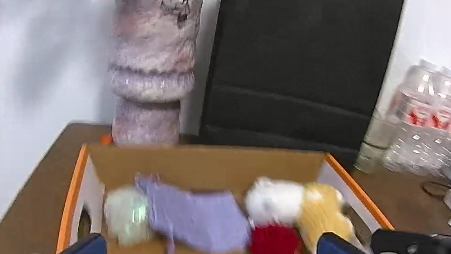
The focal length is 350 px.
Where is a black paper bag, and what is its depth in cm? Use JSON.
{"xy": [299, 61], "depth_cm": 46.4}
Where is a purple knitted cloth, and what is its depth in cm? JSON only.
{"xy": [197, 218], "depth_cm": 39.6}
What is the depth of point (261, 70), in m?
0.470
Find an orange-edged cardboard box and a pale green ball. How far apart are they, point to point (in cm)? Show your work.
Orange-edged cardboard box: pixel (207, 160), depth ≈ 43.0 cm
Pale green ball: pixel (126, 216), depth ≈ 33.0 cm
Gap in the image plane ≈ 9.3 cm
Depth gap = 43.0 − 33.0 = 10.0 cm
Total distance = √(gap in the image plane² + depth gap²) = √(9.3² + 10.0²) = 13.7 cm
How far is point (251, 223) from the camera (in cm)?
40.7
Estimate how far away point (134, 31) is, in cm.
42.1
